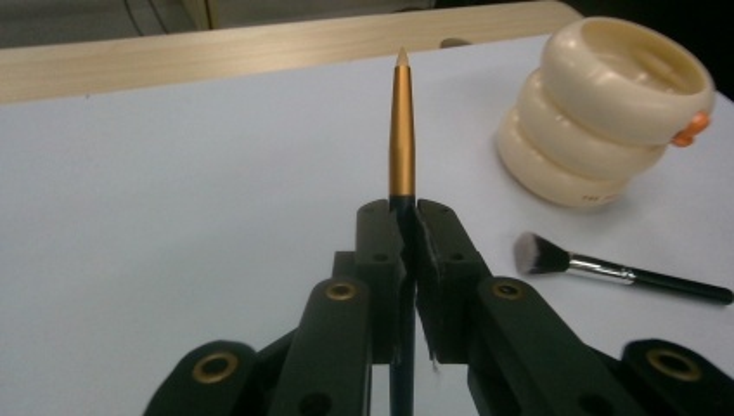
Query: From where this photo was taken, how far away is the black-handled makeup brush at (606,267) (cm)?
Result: ~23.8 centimeters.
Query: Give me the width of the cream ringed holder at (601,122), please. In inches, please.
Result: ~3.7 inches.
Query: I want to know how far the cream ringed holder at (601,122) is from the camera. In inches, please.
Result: ~8.5 inches.
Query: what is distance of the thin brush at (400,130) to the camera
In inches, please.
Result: ~3.5 inches.
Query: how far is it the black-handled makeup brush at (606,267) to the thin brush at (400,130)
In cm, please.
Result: ~21.6 centimeters.
